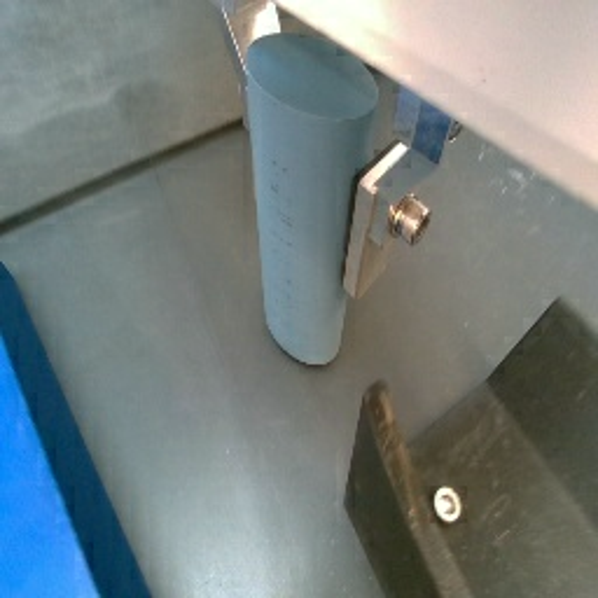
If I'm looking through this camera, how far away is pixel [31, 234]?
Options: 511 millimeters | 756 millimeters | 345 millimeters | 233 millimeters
233 millimeters
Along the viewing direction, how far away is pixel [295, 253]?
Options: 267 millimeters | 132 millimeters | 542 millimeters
132 millimeters
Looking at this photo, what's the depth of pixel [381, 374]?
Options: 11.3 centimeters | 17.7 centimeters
17.7 centimeters
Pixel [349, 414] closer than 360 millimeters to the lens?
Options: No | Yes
Yes
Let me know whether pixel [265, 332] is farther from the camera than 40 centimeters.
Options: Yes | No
No
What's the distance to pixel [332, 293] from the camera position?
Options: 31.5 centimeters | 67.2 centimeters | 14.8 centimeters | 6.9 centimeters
14.8 centimeters
